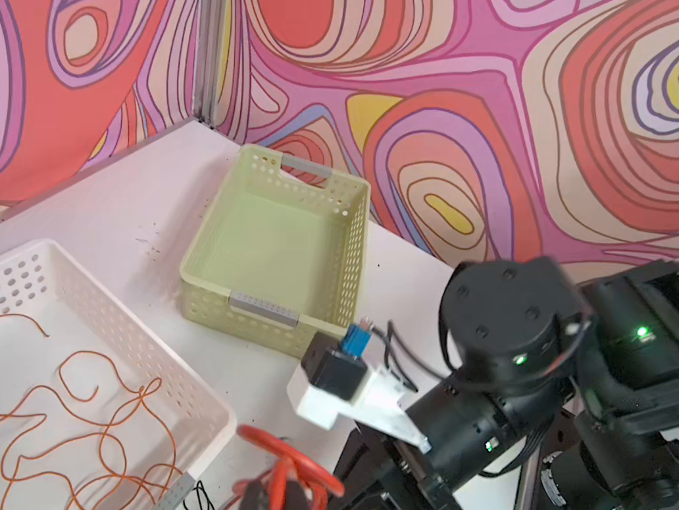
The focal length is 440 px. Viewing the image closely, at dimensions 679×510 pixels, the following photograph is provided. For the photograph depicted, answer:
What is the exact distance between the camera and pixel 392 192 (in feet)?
2.682

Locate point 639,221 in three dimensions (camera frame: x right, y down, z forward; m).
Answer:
(0.401, -0.042, 0.679)

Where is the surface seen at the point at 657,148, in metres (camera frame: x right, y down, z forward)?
(0.390, -0.124, 0.627)

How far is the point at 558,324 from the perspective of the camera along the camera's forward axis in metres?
0.263

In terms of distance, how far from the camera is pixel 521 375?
269mm

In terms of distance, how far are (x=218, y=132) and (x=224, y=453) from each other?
0.585m

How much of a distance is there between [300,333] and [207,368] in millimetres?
115

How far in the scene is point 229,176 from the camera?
2.050ft

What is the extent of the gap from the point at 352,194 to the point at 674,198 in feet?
1.357

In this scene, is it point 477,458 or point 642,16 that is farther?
point 642,16

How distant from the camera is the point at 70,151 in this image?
2.096 ft

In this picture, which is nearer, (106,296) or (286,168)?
(106,296)

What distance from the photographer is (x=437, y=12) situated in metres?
0.645

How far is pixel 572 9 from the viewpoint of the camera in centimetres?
58.8

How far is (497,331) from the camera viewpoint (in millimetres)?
261

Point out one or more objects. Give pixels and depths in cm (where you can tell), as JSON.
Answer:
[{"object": "pale green basket", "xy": [358, 198], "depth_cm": 71.4}, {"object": "red cable", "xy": [302, 462]}]

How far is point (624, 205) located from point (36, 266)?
758 millimetres

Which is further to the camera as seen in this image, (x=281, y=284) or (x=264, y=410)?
(x=281, y=284)
